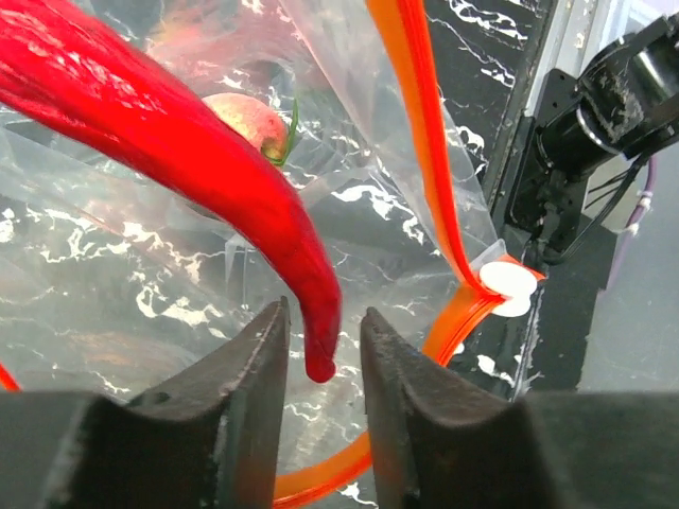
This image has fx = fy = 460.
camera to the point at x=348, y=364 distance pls around 339mm
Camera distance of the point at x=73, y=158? around 331mm
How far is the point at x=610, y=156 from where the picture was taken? around 399mm
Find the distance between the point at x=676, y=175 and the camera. around 499mm
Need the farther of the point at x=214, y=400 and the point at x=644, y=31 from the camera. the point at x=644, y=31
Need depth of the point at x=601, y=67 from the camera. around 345mm
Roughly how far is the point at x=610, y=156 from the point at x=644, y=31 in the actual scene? around 108mm
